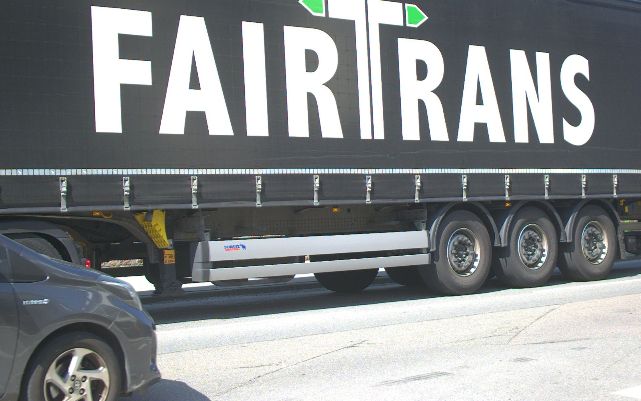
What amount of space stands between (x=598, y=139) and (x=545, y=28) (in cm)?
172

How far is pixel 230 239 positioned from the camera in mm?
12260

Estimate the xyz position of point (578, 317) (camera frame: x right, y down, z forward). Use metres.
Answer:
(2.61, 1.21, 11.47)

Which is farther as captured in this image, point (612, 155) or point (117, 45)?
point (612, 155)

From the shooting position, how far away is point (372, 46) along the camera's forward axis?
1303 centimetres

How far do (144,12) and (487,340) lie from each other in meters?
4.52

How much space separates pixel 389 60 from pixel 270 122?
1.95 m

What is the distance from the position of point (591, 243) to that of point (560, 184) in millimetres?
1021

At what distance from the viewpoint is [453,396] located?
25.3 ft

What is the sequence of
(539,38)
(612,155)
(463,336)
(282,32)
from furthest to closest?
(612,155) > (539,38) > (282,32) > (463,336)

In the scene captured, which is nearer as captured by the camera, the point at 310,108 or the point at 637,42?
the point at 310,108

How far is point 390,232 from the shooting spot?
14.0 m

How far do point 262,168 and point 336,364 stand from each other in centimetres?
345

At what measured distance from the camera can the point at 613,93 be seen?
15889mm

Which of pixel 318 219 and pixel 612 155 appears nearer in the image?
pixel 318 219

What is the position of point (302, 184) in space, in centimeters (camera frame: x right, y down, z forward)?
(-17, -13, 1235)

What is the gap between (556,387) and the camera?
802 centimetres

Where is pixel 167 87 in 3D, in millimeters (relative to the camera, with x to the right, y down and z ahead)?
(-1471, -1057, 11168)

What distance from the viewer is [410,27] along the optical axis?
13.4m

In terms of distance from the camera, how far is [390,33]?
13.2 m

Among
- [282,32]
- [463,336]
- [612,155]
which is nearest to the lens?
[463,336]

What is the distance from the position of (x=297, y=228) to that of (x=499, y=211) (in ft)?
10.7

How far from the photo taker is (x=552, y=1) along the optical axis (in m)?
15.0
